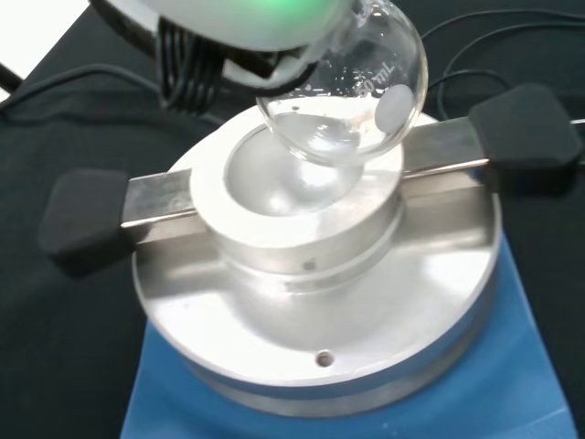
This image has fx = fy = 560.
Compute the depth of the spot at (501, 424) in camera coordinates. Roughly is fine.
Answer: 8 in
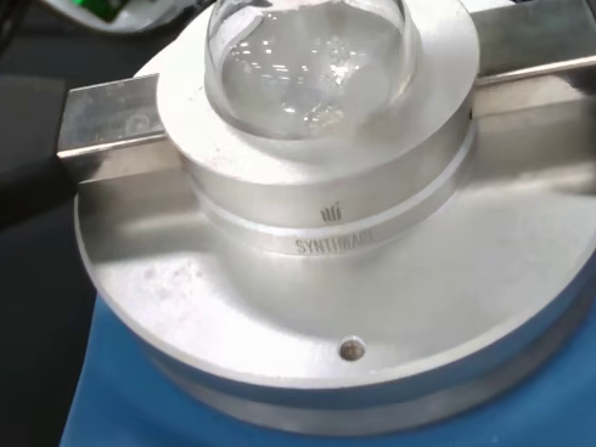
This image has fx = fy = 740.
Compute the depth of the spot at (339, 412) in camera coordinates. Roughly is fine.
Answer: 7 in
